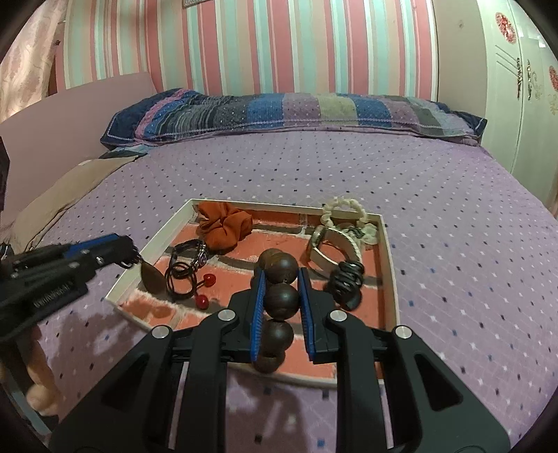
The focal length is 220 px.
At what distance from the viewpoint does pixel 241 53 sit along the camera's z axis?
1.177 m

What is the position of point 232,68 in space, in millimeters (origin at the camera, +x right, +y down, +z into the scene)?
(-332, -1118, 1251)

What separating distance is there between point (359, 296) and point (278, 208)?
0.183m

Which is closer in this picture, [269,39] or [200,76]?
[269,39]

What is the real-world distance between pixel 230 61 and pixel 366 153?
1291mm

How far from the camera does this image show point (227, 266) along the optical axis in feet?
0.932

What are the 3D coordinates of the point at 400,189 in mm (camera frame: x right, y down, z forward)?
(269, -71, 417)

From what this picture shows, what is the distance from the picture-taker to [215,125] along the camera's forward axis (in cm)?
89.6

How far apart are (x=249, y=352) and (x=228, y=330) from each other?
0.043 ft

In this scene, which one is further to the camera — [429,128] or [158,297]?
[429,128]

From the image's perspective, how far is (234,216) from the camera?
0.998 feet

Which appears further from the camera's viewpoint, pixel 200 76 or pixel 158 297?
pixel 200 76

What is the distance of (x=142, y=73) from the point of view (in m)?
1.177

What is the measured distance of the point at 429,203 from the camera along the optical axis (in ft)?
1.216

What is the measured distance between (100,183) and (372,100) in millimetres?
1239

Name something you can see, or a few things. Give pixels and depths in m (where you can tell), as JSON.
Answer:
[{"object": "cream braided bracelet", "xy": [344, 209]}, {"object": "white watch", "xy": [328, 247], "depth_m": 0.297}, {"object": "brown wooden bead bracelet", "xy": [281, 294]}]

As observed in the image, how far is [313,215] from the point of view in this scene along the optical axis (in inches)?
12.98

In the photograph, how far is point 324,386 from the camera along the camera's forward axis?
0.148 metres
